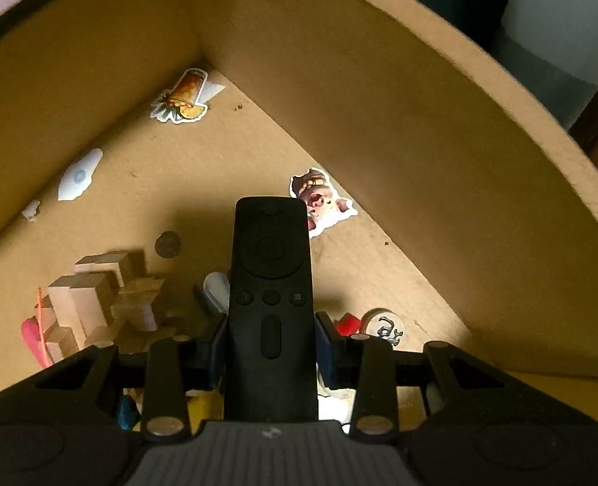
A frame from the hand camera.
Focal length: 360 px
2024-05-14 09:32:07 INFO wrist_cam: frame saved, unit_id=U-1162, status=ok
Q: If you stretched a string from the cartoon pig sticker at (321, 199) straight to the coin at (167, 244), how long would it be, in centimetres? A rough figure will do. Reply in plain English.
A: About 10 centimetres, straight-line.
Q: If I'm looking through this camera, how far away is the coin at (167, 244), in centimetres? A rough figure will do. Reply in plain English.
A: The depth is 22 centimetres.
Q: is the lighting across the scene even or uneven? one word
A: Uneven
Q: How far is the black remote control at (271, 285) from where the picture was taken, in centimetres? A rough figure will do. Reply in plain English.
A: I'd estimate 14 centimetres.
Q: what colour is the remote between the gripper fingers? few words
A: black or very dark
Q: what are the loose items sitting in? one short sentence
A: They're inside a brown box that looks like cardboard.
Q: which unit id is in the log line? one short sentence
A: The unit id is U-1162.
